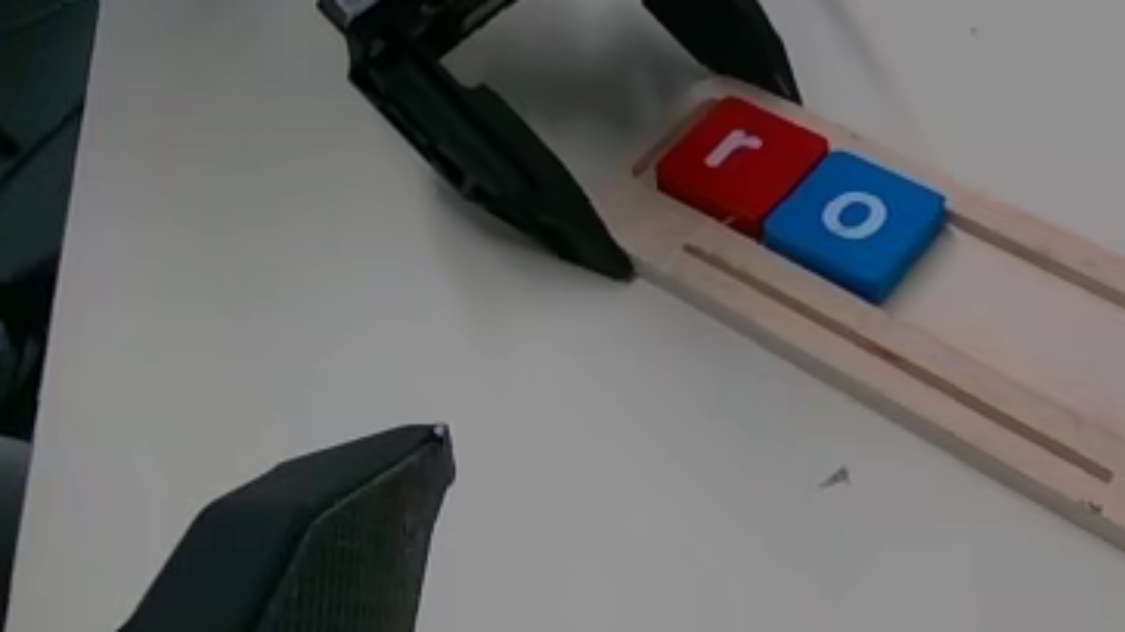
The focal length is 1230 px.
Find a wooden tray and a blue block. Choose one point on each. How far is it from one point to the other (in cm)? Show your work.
Wooden tray: at (1036, 351), depth ≈ 25.2 cm
Blue block: at (856, 224), depth ≈ 26.4 cm
Offset in the image plane ≈ 4.5 cm
Depth offset = 26.4 − 25.2 = 1.2 cm
Total distance = √(offset in the image plane² + depth offset²) = √(4.5² + 1.2²) = 4.7 cm
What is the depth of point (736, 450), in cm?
24.4
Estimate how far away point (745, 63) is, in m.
0.297
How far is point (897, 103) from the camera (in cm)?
29.9
